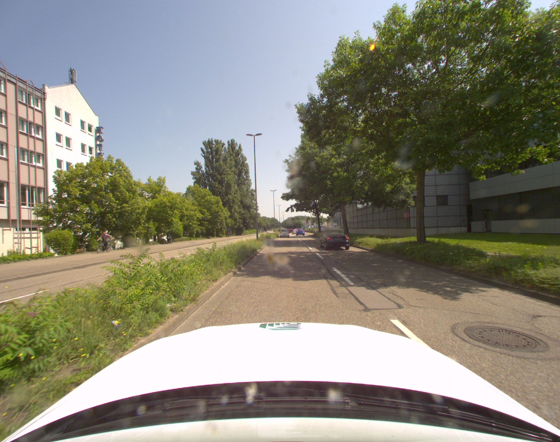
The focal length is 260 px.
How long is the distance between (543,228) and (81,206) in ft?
120

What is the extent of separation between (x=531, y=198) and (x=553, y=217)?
217 centimetres

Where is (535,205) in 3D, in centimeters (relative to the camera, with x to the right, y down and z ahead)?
(1974, -114, 2012)

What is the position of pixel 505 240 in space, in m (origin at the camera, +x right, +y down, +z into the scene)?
(14.36, 1.26, 16.51)

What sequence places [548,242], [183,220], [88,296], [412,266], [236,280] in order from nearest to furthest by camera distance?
1. [88,296]
2. [236,280]
3. [412,266]
4. [548,242]
5. [183,220]

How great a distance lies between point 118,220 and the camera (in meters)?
23.8

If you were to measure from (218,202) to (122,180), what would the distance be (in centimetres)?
2764

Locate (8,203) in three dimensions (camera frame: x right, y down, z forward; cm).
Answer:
(-2460, -155, 2286)

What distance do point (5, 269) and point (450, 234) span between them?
35133 mm

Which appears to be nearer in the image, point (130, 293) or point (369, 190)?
point (130, 293)

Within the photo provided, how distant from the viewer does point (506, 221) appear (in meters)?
22.5

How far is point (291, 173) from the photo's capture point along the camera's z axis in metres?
27.2

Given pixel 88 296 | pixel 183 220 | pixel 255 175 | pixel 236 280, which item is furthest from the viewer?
pixel 183 220

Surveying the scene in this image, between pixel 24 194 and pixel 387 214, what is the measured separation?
4162cm

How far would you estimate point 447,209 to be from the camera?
90.0 ft

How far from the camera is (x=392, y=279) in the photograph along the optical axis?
25.8 feet

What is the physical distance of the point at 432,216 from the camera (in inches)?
1082

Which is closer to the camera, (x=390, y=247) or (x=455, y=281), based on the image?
(x=455, y=281)

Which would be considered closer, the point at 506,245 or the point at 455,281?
the point at 455,281

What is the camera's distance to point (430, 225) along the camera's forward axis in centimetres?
2745

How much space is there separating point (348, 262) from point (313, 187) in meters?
18.0

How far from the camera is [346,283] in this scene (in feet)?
24.2

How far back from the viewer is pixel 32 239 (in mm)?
25376
